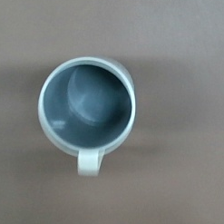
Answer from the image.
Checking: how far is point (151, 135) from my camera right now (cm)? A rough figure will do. 40cm.
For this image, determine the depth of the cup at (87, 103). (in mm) 395mm.
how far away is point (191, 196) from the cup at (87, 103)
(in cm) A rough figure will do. 16cm.
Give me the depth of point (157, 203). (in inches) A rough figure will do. 16in.
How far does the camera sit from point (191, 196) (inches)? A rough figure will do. 16in.
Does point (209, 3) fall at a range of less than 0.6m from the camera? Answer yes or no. Yes.
